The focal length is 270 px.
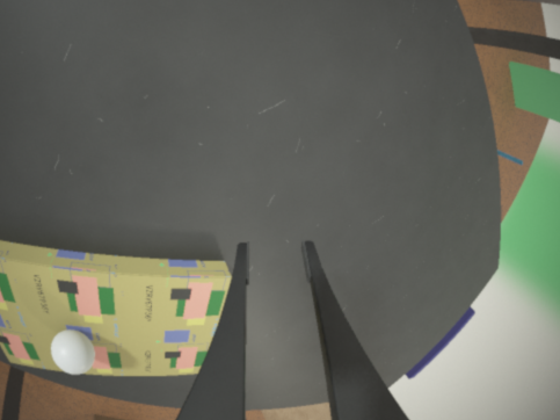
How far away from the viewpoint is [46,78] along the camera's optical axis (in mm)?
117

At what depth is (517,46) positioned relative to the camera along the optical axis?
2.888 feet

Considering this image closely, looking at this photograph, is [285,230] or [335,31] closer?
[335,31]

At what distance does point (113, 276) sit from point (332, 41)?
0.26m

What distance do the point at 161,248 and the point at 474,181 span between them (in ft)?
1.66

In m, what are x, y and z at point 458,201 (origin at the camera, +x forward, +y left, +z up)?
(0.412, -0.314, 0.009)

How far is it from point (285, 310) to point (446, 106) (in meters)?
0.33

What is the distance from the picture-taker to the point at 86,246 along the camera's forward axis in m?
0.18

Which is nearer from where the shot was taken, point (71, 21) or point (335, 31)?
point (71, 21)

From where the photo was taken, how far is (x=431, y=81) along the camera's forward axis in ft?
0.85

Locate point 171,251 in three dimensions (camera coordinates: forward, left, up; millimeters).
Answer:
(221, 93, -37)

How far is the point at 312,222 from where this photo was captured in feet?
0.90

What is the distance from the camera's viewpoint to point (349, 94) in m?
0.22

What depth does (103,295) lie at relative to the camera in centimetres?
18.7

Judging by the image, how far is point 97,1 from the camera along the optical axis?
109 millimetres

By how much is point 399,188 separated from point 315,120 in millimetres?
156
